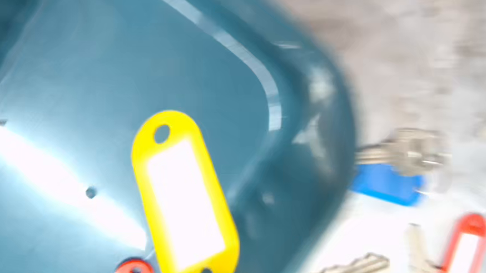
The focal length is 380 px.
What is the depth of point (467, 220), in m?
0.23
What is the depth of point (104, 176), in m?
0.20
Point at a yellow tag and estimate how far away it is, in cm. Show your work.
Location: (189, 217)
Endpoints: (161, 112), (203, 269)
Apparent size = √((203 - 161)² + (269 - 112)²) = 163 px
Physical size ≈ 3.9 cm
Depth = focal length · physical size / apparent size = 380 · 3.9 / 163 = 9.1 cm
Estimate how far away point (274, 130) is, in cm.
20.4
